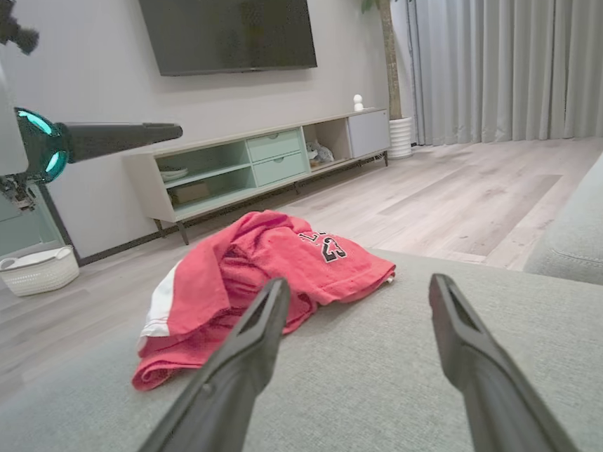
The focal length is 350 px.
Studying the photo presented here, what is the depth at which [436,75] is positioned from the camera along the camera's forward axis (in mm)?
3592

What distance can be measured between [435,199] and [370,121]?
122.3 cm

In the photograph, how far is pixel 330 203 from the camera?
227.7 centimetres

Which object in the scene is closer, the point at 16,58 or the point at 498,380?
the point at 498,380

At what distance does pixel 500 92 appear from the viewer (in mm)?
3190

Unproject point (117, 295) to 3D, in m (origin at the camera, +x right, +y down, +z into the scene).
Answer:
(-0.771, 0.297, 1.563)

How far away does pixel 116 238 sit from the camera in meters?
2.121

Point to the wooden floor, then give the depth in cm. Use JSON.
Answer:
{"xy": [452, 183], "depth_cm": 215.6}

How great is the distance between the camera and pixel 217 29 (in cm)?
229.4

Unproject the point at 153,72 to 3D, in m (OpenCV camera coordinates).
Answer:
(-0.820, -0.855, 2.163)

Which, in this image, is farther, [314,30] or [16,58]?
[314,30]

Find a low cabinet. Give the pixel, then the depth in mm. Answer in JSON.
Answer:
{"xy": [255, 166], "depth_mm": 2259}

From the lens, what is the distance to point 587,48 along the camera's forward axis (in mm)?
2598

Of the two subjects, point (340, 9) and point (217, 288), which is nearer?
point (217, 288)

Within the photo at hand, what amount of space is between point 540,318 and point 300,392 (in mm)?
205

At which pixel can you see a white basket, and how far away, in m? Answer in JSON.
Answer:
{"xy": [38, 271], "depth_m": 1.732}

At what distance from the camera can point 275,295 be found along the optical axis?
0.101 meters

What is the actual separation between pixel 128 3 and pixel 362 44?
1.955m

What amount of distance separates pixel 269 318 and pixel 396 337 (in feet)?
0.710

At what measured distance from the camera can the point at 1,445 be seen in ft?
1.012
